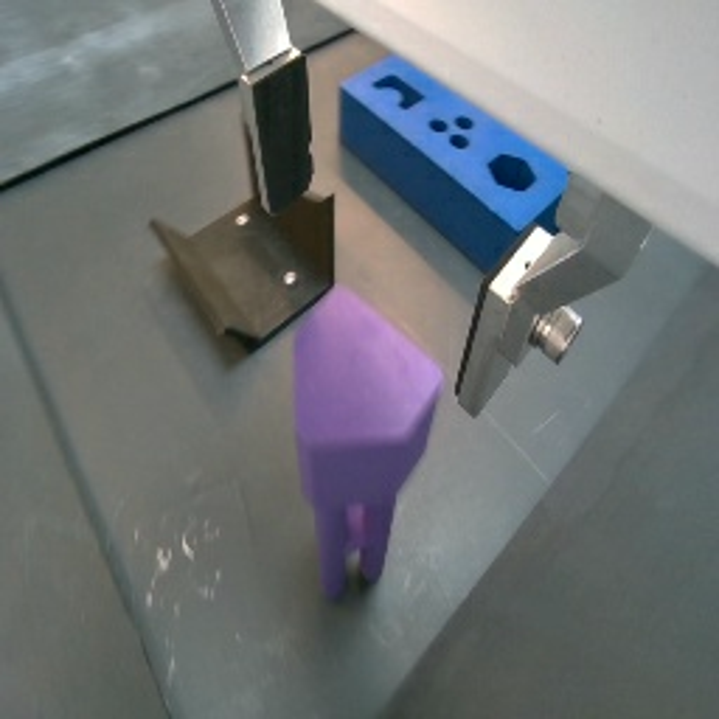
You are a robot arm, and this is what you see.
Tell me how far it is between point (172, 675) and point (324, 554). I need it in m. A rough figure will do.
0.11 m
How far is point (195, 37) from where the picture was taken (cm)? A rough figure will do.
52 cm
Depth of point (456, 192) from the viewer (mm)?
388 mm
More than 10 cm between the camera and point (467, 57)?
no
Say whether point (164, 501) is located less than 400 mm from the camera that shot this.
yes
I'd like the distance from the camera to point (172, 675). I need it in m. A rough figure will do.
0.25 m
